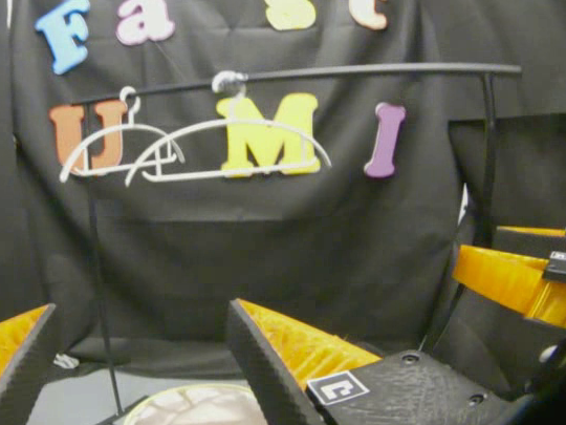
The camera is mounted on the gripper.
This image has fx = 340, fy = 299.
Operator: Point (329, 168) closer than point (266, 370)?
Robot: no
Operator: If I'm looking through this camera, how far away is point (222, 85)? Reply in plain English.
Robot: It's 50.9 centimeters away.
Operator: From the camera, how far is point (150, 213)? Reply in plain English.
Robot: About 110.0 centimeters.
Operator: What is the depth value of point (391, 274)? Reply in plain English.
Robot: Somewhere near 126.3 centimeters.
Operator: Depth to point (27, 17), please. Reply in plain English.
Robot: Around 80.9 centimeters.
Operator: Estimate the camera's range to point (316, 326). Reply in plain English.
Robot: Roughly 133.5 centimeters.
